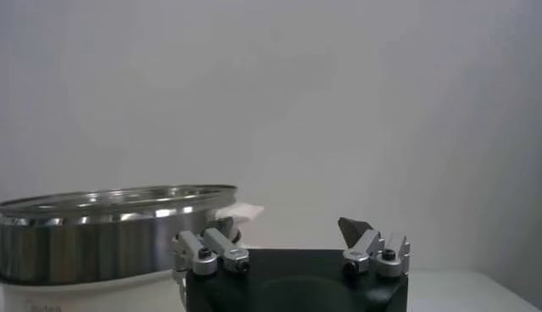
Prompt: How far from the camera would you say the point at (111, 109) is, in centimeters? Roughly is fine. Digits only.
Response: 65

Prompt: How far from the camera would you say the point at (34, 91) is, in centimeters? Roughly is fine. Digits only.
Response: 66

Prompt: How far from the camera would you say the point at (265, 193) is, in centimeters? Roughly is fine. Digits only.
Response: 67

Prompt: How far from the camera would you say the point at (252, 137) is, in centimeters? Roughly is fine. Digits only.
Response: 65

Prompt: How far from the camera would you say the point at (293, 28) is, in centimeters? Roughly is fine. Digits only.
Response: 61

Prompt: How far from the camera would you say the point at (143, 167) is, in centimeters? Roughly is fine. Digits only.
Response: 66

